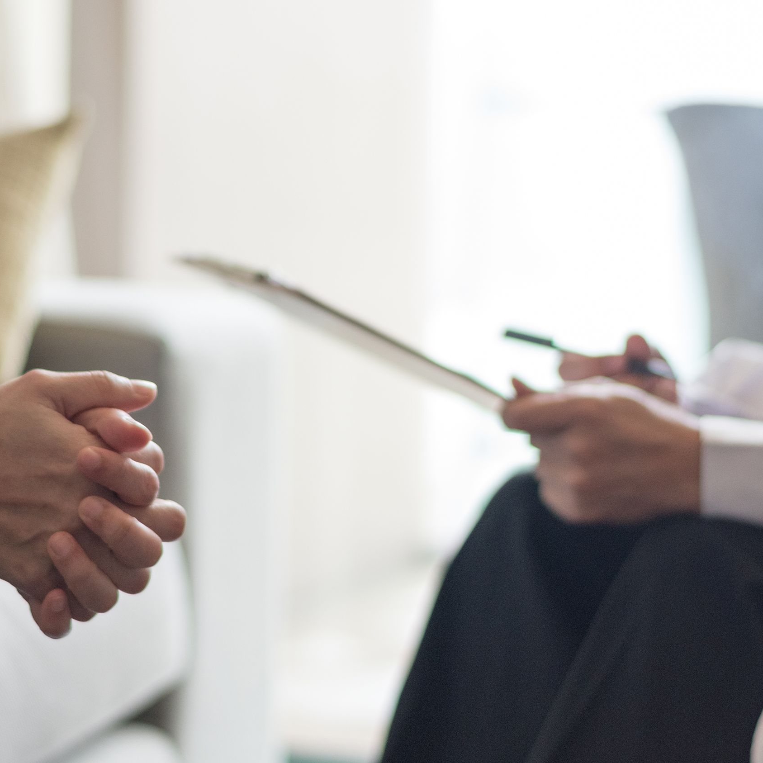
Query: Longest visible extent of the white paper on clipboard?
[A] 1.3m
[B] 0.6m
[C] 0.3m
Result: [C] 0.3m
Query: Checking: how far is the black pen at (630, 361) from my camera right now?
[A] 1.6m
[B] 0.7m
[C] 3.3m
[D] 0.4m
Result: [A] 1.6m
